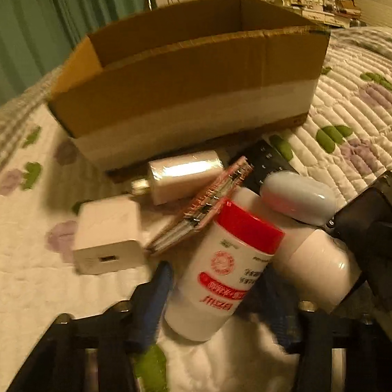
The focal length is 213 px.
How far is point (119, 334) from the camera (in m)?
0.061
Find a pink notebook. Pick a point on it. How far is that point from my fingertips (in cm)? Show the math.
Where the fingertips would meet: pixel (213, 268), depth ≈ 13.1 cm
Pink notebook: pixel (201, 207), depth ≈ 10.6 cm
Ahead = object depth − fingertip depth = 10.6 − 13.1 = -2.5 cm
Right of the fingertips ≈ -0.6 cm
Down from the fingertips ≈ -3.7 cm
Distance = √(ahead² + right² + down²) = √((-2.5)² + (-0.6)² + (-3.7)²) = 4.5 cm
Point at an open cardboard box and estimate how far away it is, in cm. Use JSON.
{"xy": [195, 80], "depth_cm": 11.6}
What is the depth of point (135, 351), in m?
0.062
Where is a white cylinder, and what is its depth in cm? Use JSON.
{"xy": [319, 269], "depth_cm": 9.3}
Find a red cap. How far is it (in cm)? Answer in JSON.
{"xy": [249, 228], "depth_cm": 9.2}
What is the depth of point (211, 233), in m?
0.102
